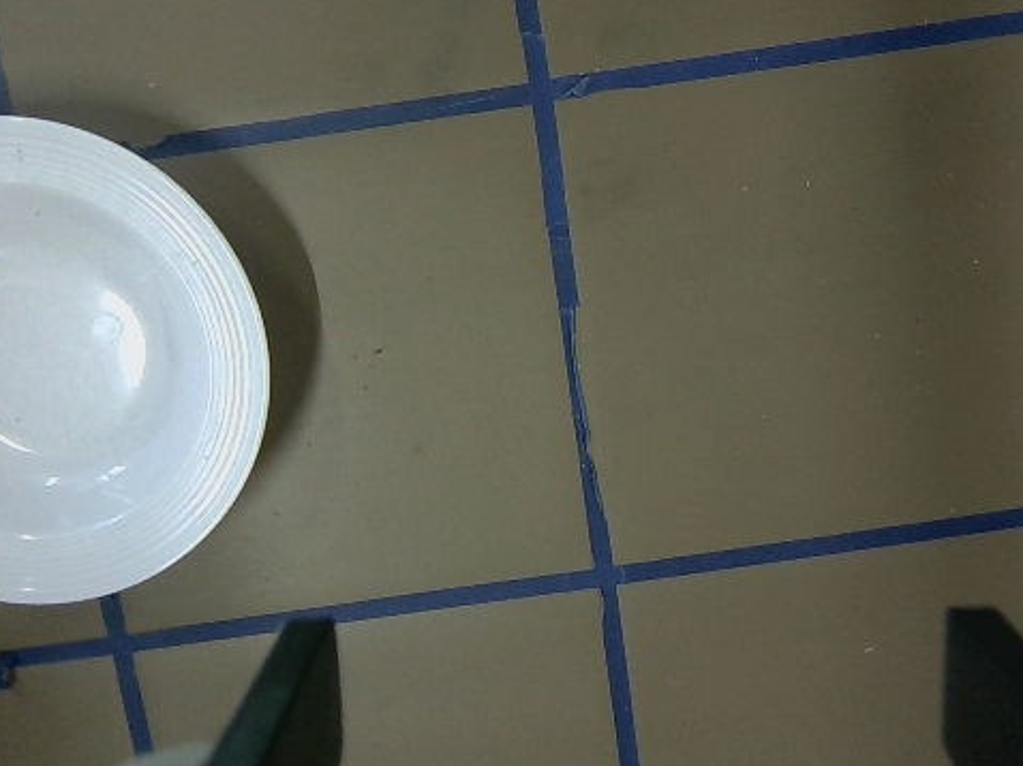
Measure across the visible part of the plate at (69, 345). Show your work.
Actual size ≈ 21.9 cm
Edge pixels: (70, 127), (70, 600)
Size in the image = 600 - 127 = 473 px
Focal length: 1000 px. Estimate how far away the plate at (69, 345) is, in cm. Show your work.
Distance = focal length × actual size / size in the image = 1000 × 21.9 / 473 = 46.3 cm
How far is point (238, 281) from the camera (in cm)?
44.3
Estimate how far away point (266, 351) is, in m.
0.452
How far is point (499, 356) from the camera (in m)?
0.483
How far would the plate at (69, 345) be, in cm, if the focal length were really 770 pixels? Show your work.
Distance = focal length × actual size / size in the image = 770 × 21.9 / 473 = 35.7 cm
